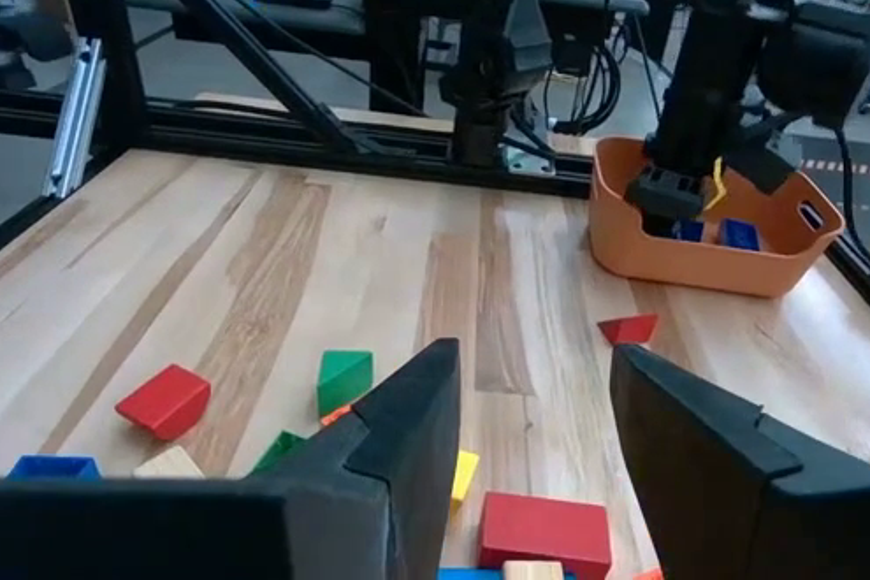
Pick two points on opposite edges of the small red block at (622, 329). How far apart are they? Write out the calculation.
Real size ≈ 4.2 cm
Endpoints: (602, 331), (654, 327)
Apparent size = √((654 - 602)² + (331 - 327)²) = 52 px
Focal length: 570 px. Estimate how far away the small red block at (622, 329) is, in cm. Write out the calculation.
Distance = focal length × real size / apparent size = 570 × 4.2 / 52 = 46.0 cm
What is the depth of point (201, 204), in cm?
51.1
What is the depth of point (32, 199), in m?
0.495
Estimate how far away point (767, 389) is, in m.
0.407
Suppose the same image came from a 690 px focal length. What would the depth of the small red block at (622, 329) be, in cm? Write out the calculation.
Distance = focal length × real size / apparent size = 690 × 4.2 / 52 = 55.7 cm
